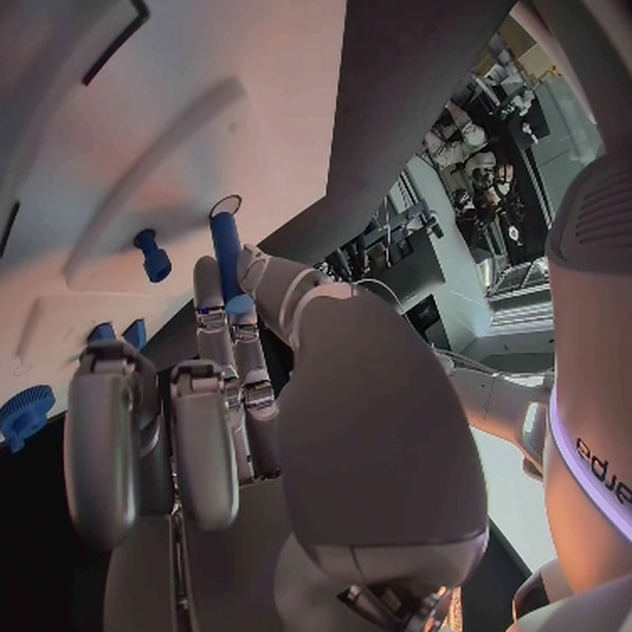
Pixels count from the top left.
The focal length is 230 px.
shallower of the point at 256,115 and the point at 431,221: The point at 256,115
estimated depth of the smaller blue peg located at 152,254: 8.8 cm
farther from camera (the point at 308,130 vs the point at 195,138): The point at 308,130
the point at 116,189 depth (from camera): 6.0 cm
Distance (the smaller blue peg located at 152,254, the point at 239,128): 6.1 cm
